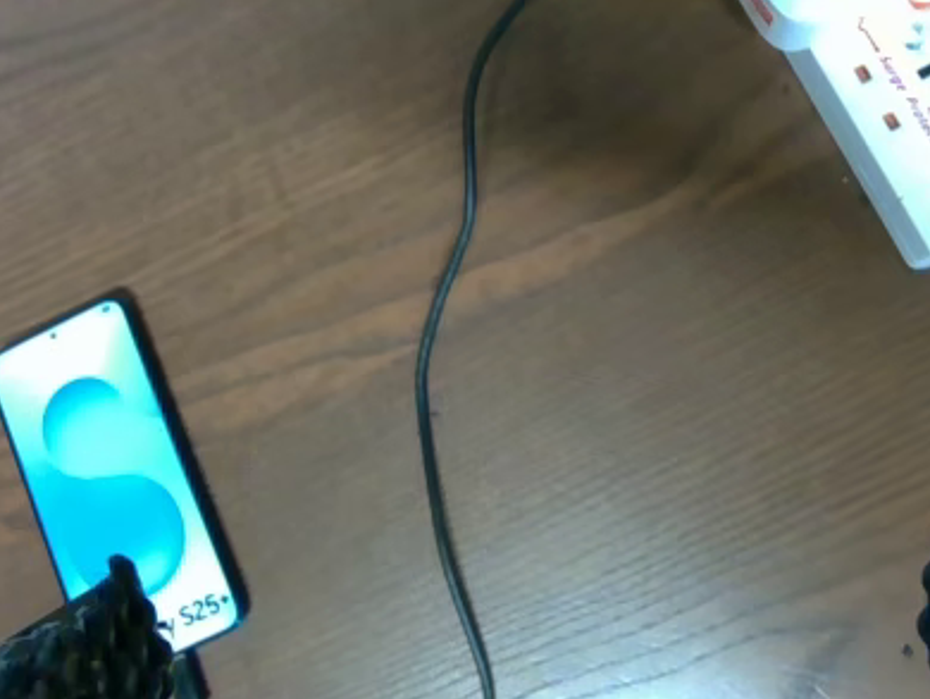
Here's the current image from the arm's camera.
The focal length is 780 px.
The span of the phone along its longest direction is fifteen centimetres.
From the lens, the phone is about thirty-four centimetres away.
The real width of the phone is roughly eight centimetres.
